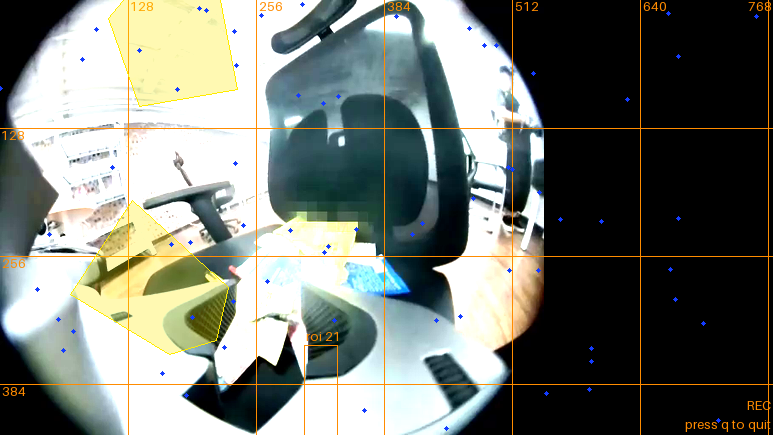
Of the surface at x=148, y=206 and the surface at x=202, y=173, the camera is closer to the surface at x=148, y=206.
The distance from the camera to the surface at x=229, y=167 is 3.64 m.
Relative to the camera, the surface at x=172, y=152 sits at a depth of 2.16 m.
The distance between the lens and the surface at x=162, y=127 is 1.87 m.
